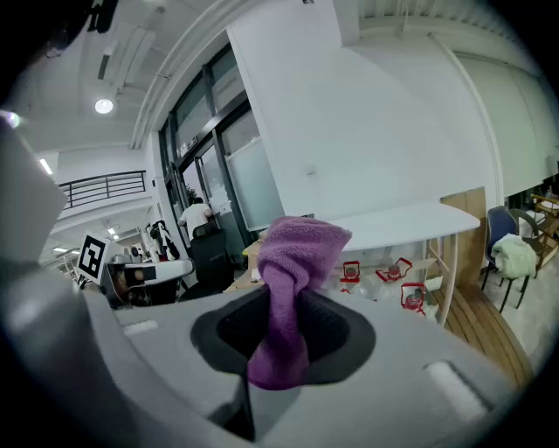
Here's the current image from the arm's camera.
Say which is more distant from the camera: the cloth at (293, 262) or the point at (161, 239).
The point at (161, 239), by depth.
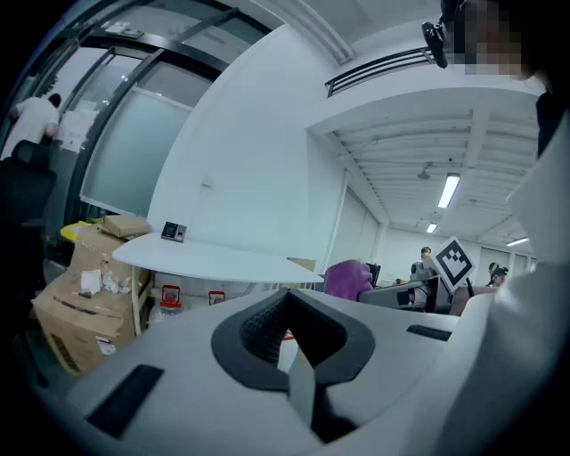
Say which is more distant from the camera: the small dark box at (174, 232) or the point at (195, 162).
The point at (195, 162), by depth.
